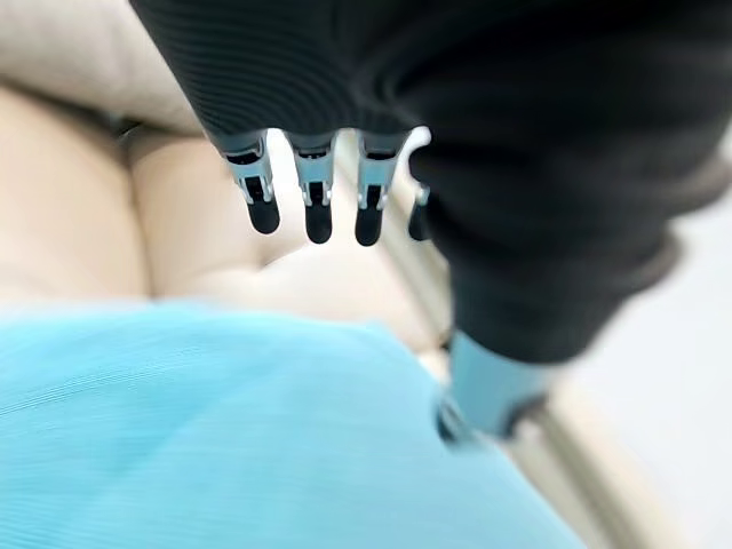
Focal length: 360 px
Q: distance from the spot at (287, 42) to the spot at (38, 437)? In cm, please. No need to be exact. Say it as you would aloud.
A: sixteen centimetres
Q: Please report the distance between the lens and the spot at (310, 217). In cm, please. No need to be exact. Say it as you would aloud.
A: twenty centimetres
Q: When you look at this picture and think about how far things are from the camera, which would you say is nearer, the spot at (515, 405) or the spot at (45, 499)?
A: the spot at (515, 405)
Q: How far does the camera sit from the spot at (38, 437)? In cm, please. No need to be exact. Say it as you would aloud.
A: thirteen centimetres
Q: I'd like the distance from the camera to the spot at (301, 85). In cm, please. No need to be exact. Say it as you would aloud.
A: seven centimetres
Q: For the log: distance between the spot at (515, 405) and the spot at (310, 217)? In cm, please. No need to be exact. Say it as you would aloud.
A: fifteen centimetres
